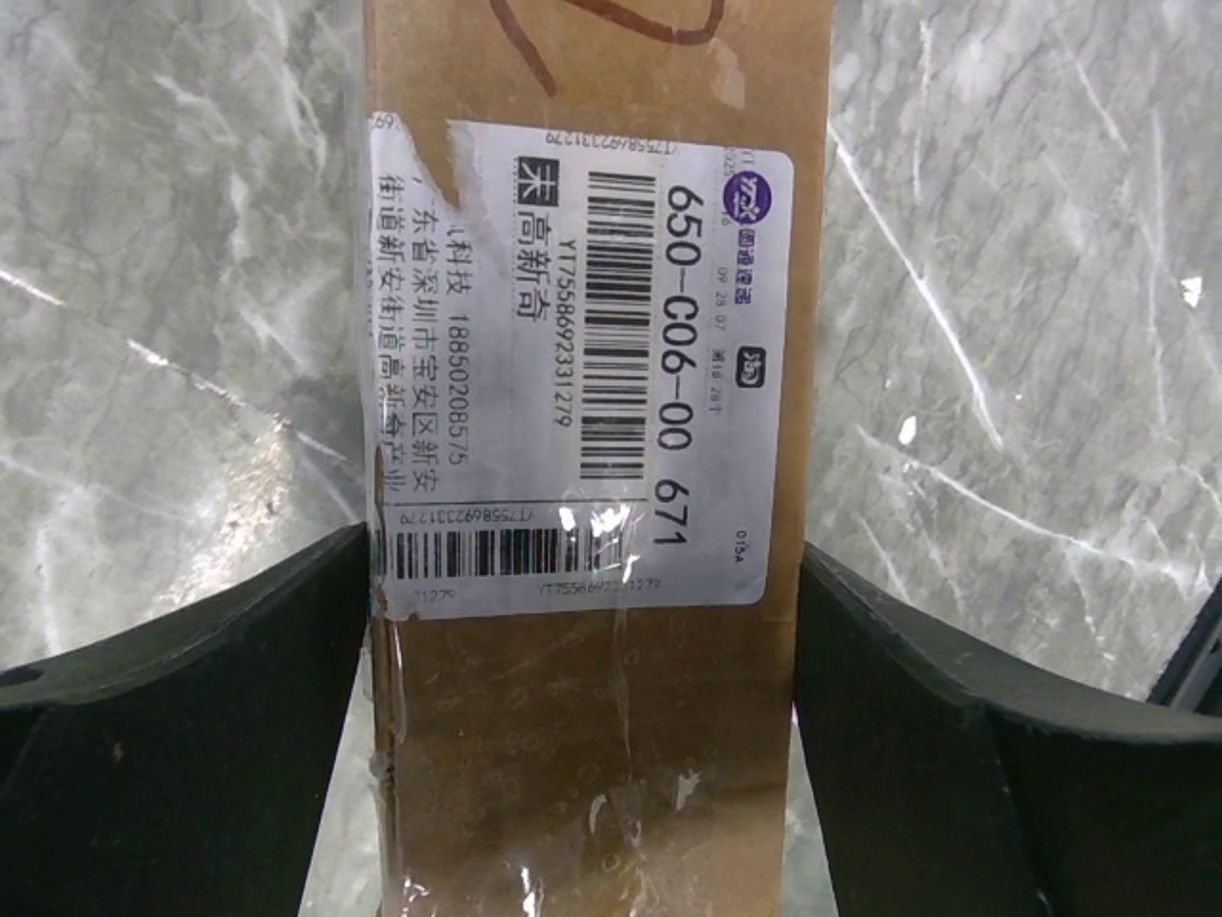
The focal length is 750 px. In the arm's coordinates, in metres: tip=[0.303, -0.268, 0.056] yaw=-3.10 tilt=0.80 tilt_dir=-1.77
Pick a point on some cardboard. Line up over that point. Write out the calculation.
Cardboard: at (583, 763)
Spot straight below the gripper: (578, 552)
Error right in the picture: about -0.005 m
Error up in the picture: about -0.029 m
Picture right, in the arm's axes = (cos(yaw), sin(yaw)) = (cos(-3.10), sin(-3.10)) = (-0.999, -0.042)
Picture up, in the arm's axes = (-sin(yaw), cos(yaw)) = (0.042, -0.999)
Move = error right * picture right + error up * picture up = -0.005 * (-0.999, -0.042) + (-0.029) * (0.042, -0.999) = (0.004, 0.029) m
Goal = tip + move = (0.303, -0.268) + (0.004, 0.029) = (0.307, -0.239) m
Length of the move = sqrt(0.004^2 + 0.029^2) = 0.029 m
Lined up before the move (within 0.02 m)? 0.029 >= 0.02, so no
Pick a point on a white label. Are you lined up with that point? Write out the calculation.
White label: at (579, 323)
Spot straight below the gripper: (578, 552)
Error right in the picture: about -0.006 m
Error up in the picture: about 0.043 m
Picture right, in the arm's axes = (cos(yaw), sin(yaw)) = (cos(-3.10), sin(-3.10)) = (-0.999, -0.042)
Picture up, in the arm's axes = (-sin(yaw), cos(yaw)) = (0.042, -0.999)
Move = error right * picture right + error up * picture up = -0.006 * (-0.999, -0.042) + 0.043 * (0.042, -0.999) = (0.008, -0.043) m
Goal = tip + move = (0.303, -0.268) + (0.008, -0.043) = (0.311, -0.311) m
Length of the move = sqrt(0.008^2 + (-0.043)^2) = 0.044 m
Lined up (within 0.02 m)? 0.044 >= 0.02, so no
